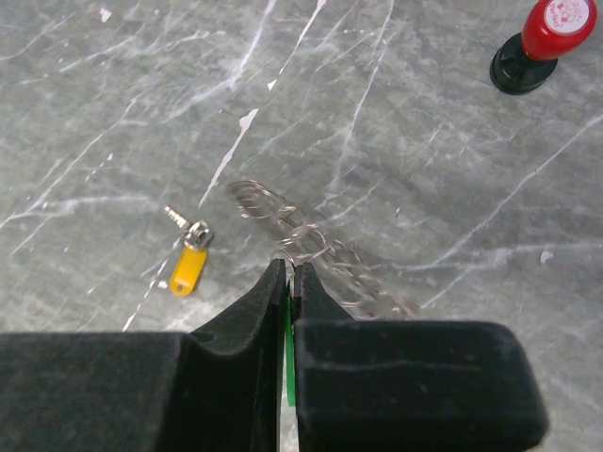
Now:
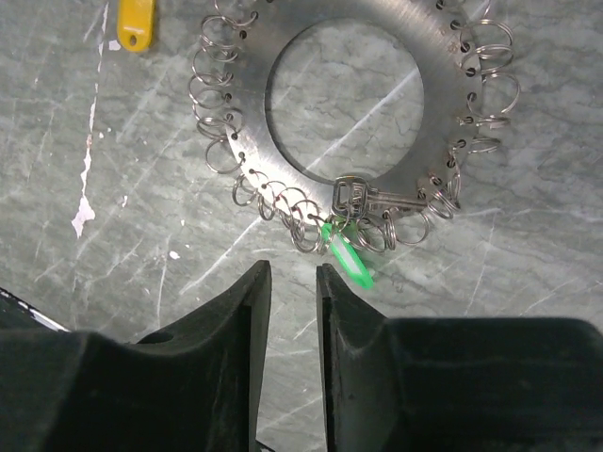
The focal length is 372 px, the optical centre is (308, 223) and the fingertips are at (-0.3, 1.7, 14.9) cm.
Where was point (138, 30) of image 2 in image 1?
[186, 283]
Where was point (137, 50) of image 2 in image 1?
[180, 294]
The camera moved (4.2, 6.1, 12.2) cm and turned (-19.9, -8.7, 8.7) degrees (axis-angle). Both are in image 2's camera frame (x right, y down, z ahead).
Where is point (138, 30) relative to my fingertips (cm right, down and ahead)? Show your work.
Match in image 1: (186, 283)
Lens distortion: small
With the camera's turn undone = (186, 283) rotated by (19.9, 8.7, -8.7) degrees = (247, 166)
Parallax in y = 166 - 30 = 136 px
Pixels from centre = 166 - 223 = -57 px
Depth = (focal length · move down - pixels from centre · move ahead) / parallax = (372 · 6.1 - (-57) · 12.2) / 136 = (2269.2 - (-695.4)) / 136 = 2964.6 / 136 = 21.8 cm
Right of the camera ≈ -10.1 cm
Down from the camera ≈ -11.5 cm
Offset = (right, down, depth) - fingertips = (-10.1, -11.5, 21.8) - (-0.3, 1.7, 14.9) = (-9.8, -13.2, 6.9) cm
Between the fingers? no
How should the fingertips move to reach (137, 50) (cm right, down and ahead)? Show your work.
Match in image 1: (180, 294)
Lens distortion: small
With the camera's turn undone = (180, 294) rotated by (19.9, 8.7, -8.7) degrees = (244, 177)
Parallax in y = 177 - 50 = 127 px
Pixels from centre = 177 - 223 = -46 px
Depth = (focal length · move down - pixels from centre · move ahead) / parallax = (372 · 6.1 - (-46) · 12.2) / 127 = (2269.2 - (-561.2)) / 127 = 2830.4 / 127 = 22.3 cm
Right of the camera ≈ -10.4 cm
Down from the camera ≈ -10.5 cm
Offset = (right, down, depth) - fingertips = (-10.4, -10.5, 22.3) - (-0.3, 1.7, 14.9) = (-10.1, -12.2, 7.4) cm
Between the fingers? no
